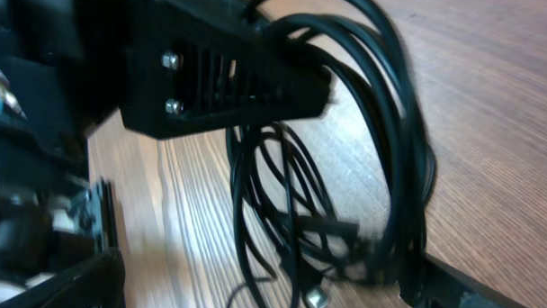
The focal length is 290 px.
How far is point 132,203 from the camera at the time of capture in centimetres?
46.2

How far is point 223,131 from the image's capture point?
41.9 cm

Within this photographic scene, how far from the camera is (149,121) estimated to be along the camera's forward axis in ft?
0.383

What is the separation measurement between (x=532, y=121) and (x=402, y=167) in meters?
0.223

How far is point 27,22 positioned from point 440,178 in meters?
0.277

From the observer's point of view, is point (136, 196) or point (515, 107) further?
point (136, 196)

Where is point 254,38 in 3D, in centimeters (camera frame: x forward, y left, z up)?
(10.2, 0.7, 4.0)

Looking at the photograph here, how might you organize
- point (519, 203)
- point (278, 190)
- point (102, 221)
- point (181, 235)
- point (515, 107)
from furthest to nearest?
point (102, 221) > point (181, 235) > point (278, 190) > point (515, 107) > point (519, 203)

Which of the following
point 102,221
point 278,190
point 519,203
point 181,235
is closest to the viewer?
point 519,203

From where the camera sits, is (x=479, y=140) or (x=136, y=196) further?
(x=136, y=196)

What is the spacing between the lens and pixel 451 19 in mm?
308

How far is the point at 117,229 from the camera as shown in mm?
456

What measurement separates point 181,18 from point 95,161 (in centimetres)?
60.1

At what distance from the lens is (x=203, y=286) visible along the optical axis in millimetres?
327

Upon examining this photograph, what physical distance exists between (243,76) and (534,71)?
271 mm

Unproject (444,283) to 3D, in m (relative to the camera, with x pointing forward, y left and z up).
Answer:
(0.076, -0.044, -0.034)

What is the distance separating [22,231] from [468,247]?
44.3cm

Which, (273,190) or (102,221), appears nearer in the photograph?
(273,190)

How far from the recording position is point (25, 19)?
0.074 metres

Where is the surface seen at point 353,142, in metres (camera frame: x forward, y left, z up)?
(0.307, -0.083, 0.012)

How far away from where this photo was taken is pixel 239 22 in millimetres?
104

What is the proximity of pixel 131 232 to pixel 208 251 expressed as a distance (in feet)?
0.536

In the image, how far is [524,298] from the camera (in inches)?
7.67
